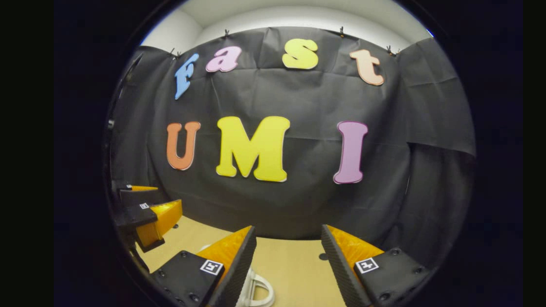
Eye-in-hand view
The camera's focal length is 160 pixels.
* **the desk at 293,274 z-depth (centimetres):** 42.9
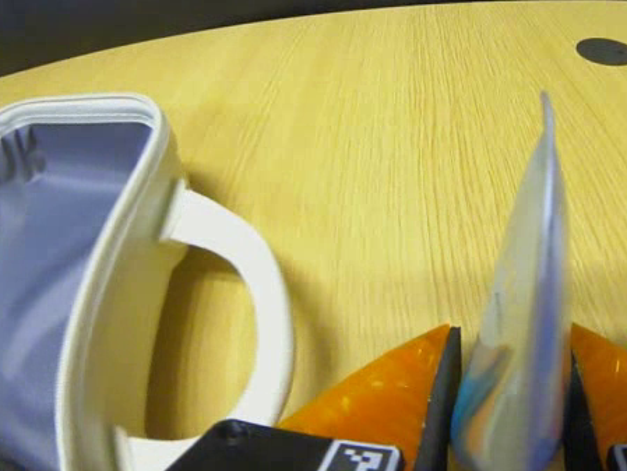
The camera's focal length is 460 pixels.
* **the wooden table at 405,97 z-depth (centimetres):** 29.1
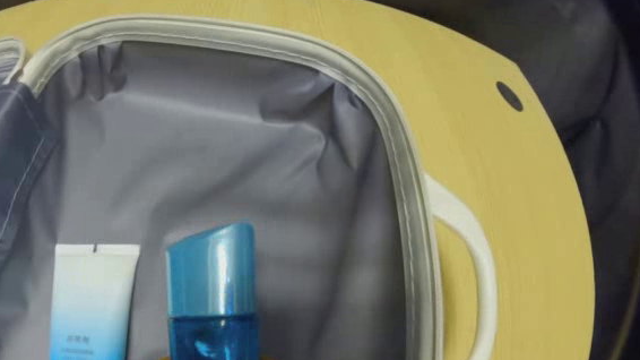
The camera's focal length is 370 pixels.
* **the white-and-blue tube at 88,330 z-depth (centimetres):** 13.0
